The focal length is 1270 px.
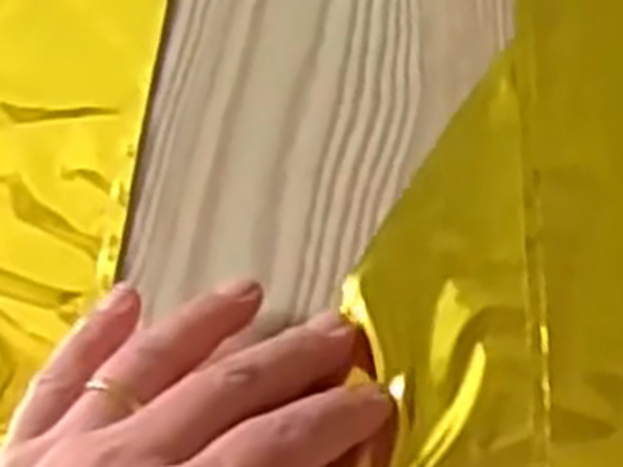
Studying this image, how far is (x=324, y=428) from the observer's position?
31.6 cm

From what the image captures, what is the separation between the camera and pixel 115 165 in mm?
412

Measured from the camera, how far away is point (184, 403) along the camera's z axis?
31.2 cm

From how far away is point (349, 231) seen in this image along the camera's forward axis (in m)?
0.386

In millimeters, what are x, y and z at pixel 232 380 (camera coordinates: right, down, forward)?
(-20, 37, 321)

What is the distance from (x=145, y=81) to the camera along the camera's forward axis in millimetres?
431

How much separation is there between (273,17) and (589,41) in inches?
4.32

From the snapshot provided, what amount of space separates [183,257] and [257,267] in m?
0.023

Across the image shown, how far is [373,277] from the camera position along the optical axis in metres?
0.375

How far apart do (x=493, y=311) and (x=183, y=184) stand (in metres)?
0.109

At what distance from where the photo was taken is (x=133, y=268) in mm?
386

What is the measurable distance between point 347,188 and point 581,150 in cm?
7.3

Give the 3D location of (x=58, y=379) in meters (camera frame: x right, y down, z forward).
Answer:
(-0.065, 0.037, 0.333)

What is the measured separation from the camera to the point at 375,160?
1.314 ft

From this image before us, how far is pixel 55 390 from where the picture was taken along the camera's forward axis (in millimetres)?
331

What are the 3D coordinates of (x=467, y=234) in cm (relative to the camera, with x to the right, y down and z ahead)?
(4.7, 0.0, 37.7)
